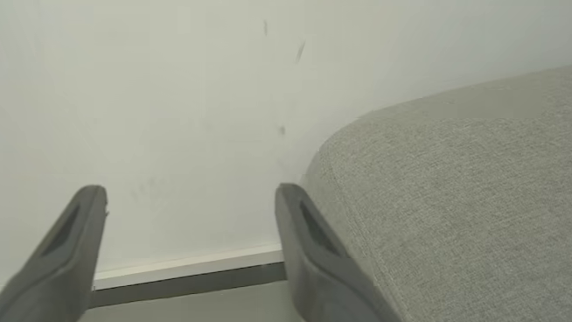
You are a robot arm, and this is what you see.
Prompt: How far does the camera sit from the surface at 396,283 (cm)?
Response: 24.1

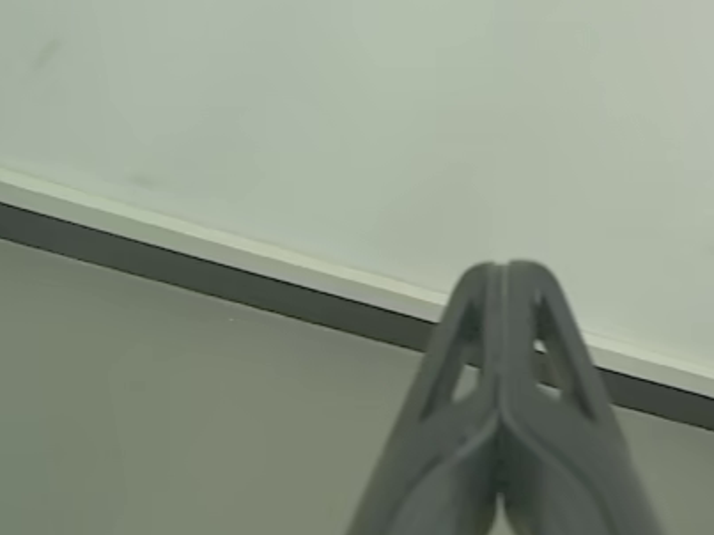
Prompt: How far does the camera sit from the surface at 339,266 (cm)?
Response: 77.7

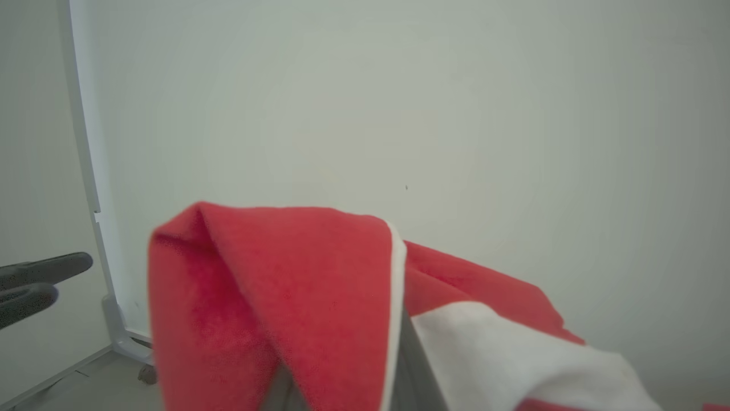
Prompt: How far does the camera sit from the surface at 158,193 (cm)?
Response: 76.9

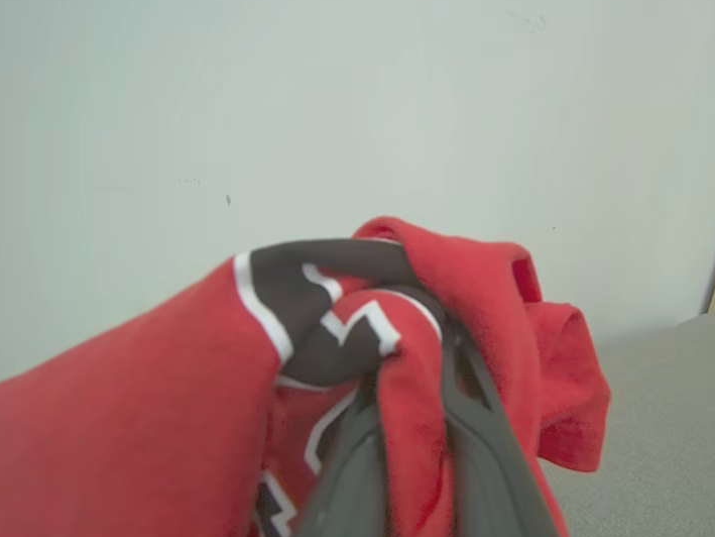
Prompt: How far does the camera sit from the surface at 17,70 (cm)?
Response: 39.7

